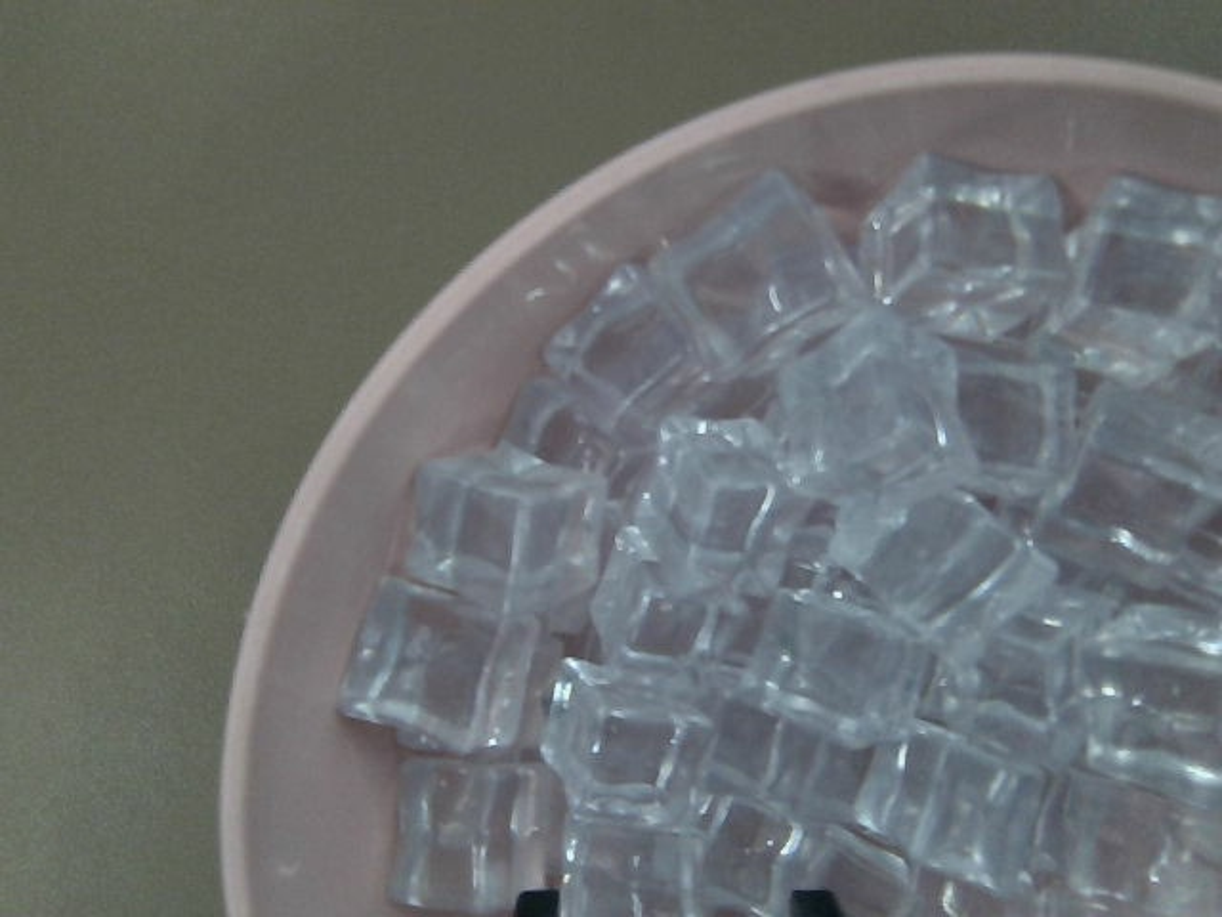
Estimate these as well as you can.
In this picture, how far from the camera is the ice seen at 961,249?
14 cm
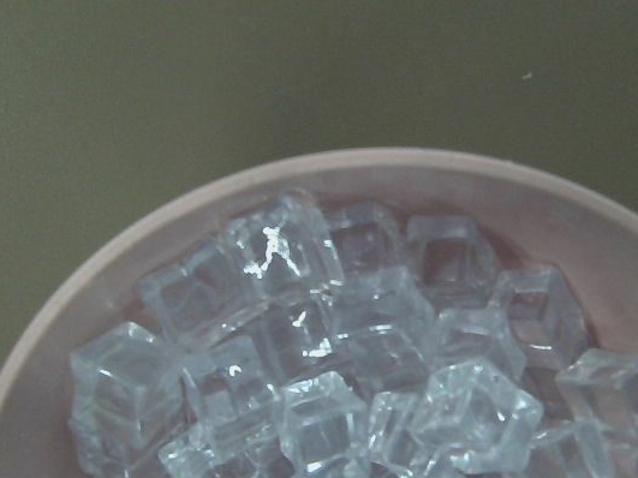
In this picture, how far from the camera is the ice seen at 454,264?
16 cm
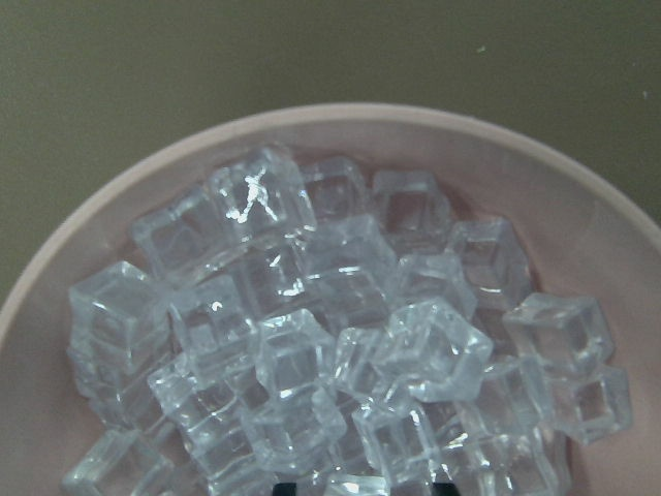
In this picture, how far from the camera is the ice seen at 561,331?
15 cm
